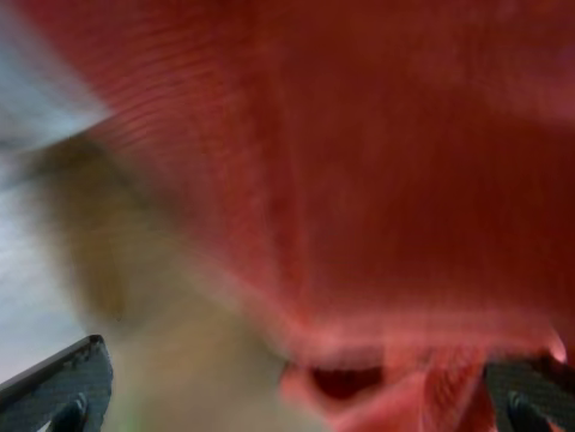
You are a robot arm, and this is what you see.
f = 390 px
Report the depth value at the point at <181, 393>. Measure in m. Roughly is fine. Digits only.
0.13
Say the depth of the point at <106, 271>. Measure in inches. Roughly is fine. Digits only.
3
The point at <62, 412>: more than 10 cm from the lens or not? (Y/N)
N
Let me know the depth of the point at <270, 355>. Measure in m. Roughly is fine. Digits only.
0.13
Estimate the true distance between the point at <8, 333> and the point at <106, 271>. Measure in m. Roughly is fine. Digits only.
0.03
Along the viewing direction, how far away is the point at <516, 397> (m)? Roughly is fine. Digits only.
0.08
